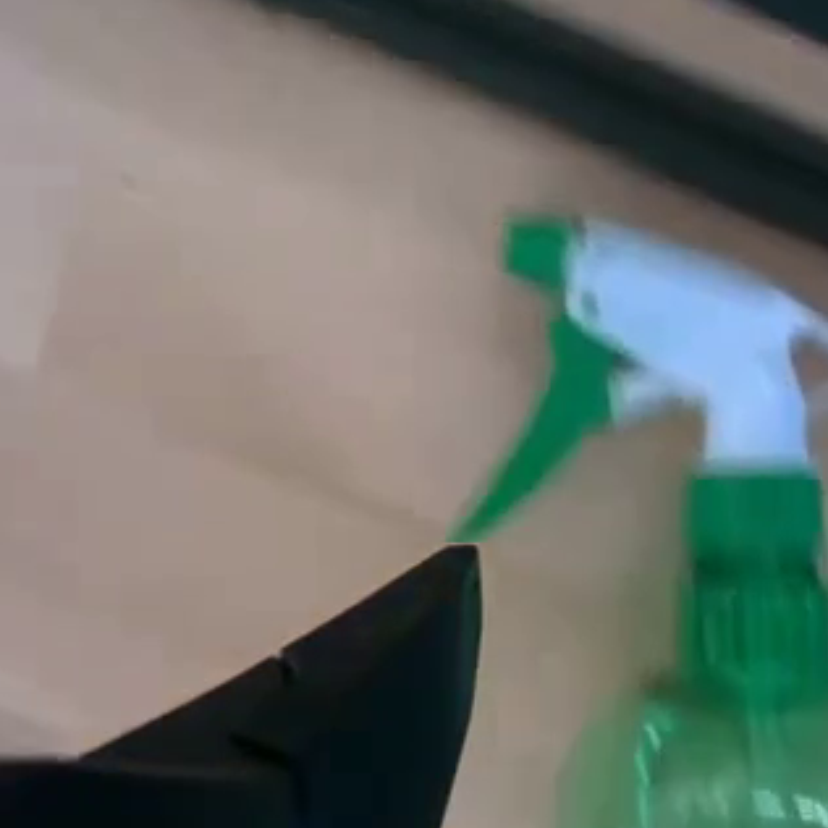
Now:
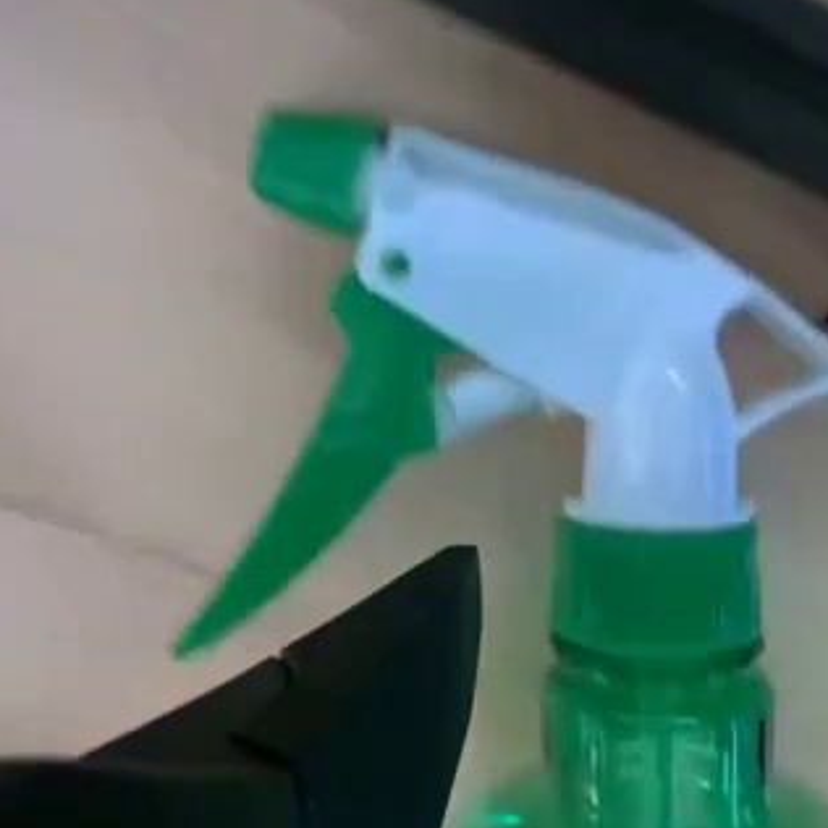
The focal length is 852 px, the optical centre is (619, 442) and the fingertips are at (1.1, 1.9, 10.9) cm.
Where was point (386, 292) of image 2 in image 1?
[581, 321]
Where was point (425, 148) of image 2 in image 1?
[607, 232]
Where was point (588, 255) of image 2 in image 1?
[708, 292]
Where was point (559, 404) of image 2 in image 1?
[692, 395]
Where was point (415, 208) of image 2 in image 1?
[602, 269]
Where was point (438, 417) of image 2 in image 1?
[613, 403]
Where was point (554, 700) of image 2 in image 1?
[686, 600]
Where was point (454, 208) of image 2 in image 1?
[626, 268]
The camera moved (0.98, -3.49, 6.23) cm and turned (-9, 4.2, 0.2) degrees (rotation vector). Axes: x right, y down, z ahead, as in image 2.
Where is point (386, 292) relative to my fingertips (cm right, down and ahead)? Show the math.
In image 1: (581, 321)
Lens distortion: small
Corrected for the turn = (581, 321) rotated by (9, -4.2, -0.2) degrees = (515, 179)
Parallax in x = 515 − 386 = 129 px
Pixels from centre = 515 − 619 = -104 px
Depth = (focal length × move right − pixels from centre × move ahead) ÷ parallax = (852 × 0.98 − (-104) × 6.23) ÷ 129 = (834.96 − (-647.92)) ÷ 129 = 1482.88 ÷ 129 = 11.5 cm
Right of the camera = (x − centre x) × depth ÷ focal length = (386 − 619) × 11.5 ÷ 852 = -3.1 cm
Down from the camera = (y − centre y) × depth ÷ focal length = (292 − 442) × 11.5 ÷ 852 = -2.0 cm
Offset = (right, down, depth) − fingertips = (-3.1, -2.0, 11.5) − (1.1, 1.9, 10.9) = (-4.2, -3.9, 0.6) cm
Between the fingers? no
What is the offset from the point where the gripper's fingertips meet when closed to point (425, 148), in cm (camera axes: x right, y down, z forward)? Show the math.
In image 1: (607, 232)
Lens distortion: small
Corrected for the turn = (607, 232) rotated by (9, -4.2, -0.2) degrees = (541, 82)
Parallax in x = 541 − 425 = 116 px
Pixels from centre = 541 − 619 = -78 px
Depth = (focal length × move right − pixels from centre × move ahead) ÷ parallax = (852 × 0.98 − (-78) × 6.23) ÷ 116 = (834.96 − (-485.94)) ÷ 116 = 1320.9 ÷ 116 = 11.4 cm
Right of the camera = (x − centre x) × depth ÷ focal length = (425 − 619) × 11.4 ÷ 852 = -2.6 cm
Down from the camera = (y − centre y) × depth ÷ focal length = (148 − 442) × 11.4 ÷ 852 = -3.9 cm
Offset = (right, down, depth) − fingertips = (-2.6, -3.9, 11.4) − (1.1, 1.9, 10.9) = (-3.7, -5.8, 0.5) cm
Between the fingers? no
